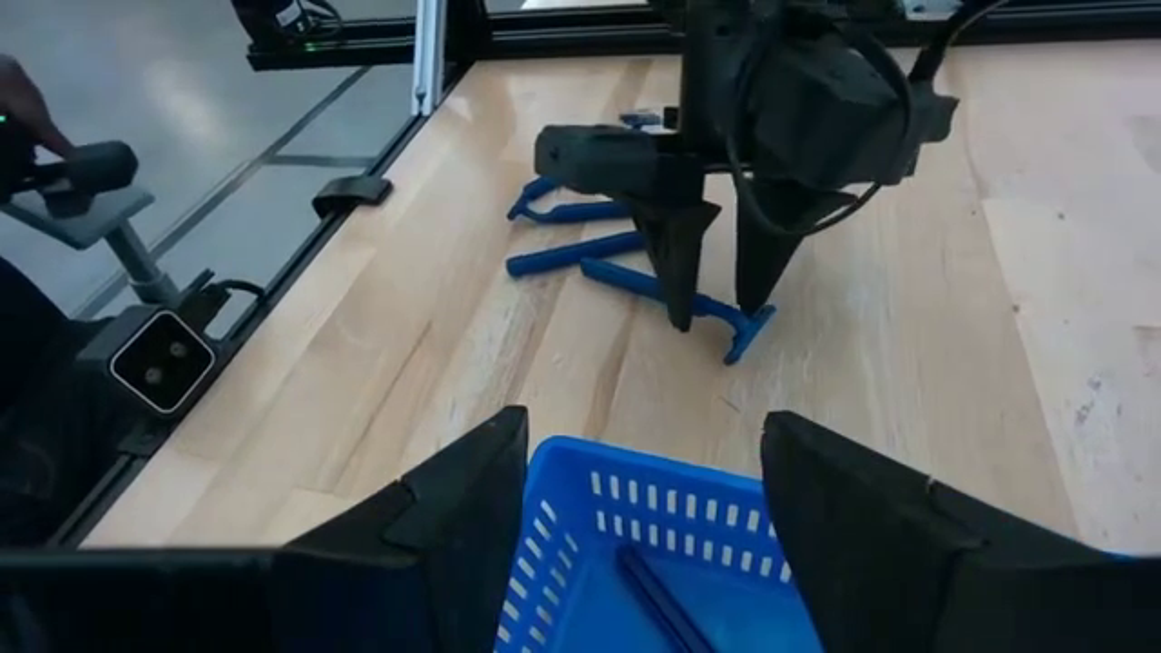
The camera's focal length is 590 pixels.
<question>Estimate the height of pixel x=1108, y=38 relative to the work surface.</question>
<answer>approx. 0.000 m</answer>
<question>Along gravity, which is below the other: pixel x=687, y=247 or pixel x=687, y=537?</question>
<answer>pixel x=687, y=537</answer>
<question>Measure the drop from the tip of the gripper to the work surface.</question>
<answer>approx. 0.142 m</answer>
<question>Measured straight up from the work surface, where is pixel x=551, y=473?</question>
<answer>approx. 0.051 m</answer>
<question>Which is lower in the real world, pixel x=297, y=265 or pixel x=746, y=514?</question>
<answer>pixel x=297, y=265</answer>
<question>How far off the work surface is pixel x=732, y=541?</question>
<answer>approx. 0.026 m</answer>
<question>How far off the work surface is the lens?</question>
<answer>approx. 0.236 m</answer>
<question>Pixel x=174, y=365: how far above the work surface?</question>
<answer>approx. 0.026 m</answer>
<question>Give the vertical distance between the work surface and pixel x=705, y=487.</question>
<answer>approx. 0.052 m</answer>
